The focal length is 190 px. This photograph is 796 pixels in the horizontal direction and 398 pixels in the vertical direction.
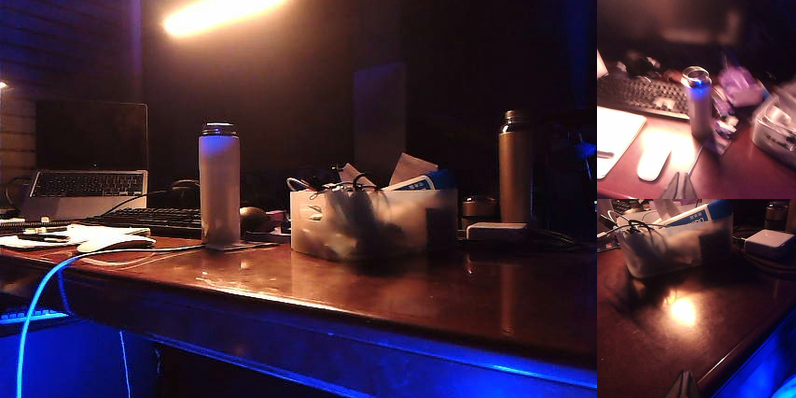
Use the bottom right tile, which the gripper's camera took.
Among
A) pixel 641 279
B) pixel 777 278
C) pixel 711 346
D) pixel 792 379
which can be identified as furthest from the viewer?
pixel 792 379

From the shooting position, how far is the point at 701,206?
36.3 cm

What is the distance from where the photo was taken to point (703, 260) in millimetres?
393

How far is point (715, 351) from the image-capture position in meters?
0.225

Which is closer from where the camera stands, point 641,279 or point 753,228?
point 641,279

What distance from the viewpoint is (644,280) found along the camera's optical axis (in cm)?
37.1

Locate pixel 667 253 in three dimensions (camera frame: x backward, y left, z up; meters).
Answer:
(-0.362, 0.054, 0.083)

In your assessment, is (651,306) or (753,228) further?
(753,228)

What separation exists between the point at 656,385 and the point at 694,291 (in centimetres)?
16.6

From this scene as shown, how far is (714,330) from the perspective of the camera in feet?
0.821

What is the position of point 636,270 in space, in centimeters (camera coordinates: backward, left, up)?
(-37.0, 11.3, 5.4)

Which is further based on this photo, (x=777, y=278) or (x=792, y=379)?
(x=792, y=379)

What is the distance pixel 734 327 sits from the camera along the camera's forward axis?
0.824ft

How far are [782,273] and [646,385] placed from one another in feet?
0.930

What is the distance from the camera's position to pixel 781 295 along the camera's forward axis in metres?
0.296

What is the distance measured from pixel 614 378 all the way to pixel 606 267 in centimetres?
28.6

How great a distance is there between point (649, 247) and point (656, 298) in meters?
0.096

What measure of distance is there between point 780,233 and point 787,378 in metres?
0.743

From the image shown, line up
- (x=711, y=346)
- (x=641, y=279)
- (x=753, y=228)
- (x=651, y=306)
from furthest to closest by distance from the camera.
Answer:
(x=753, y=228) > (x=641, y=279) > (x=651, y=306) > (x=711, y=346)

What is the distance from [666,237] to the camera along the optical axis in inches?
13.56

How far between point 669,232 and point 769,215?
286mm

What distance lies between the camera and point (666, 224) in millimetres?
368

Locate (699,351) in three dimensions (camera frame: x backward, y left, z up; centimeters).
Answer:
(-22.7, -0.4, -6.2)
